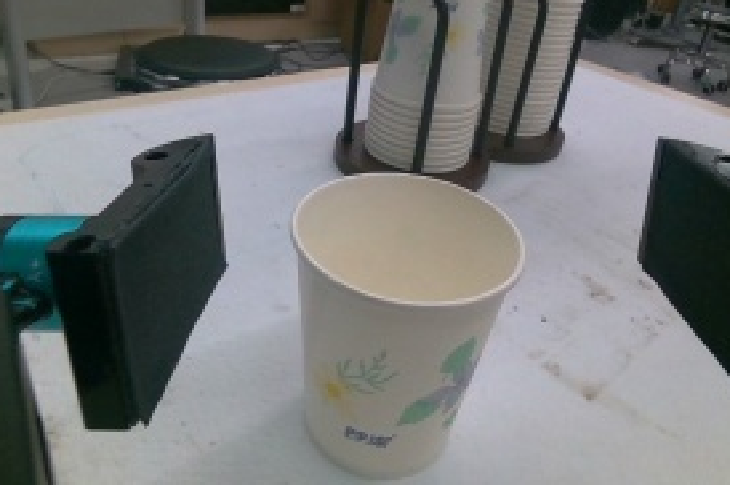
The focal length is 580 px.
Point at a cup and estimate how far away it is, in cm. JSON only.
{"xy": [411, 251], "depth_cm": 21.1}
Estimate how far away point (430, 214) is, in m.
0.207
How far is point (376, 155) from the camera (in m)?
0.380
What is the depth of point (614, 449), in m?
0.211
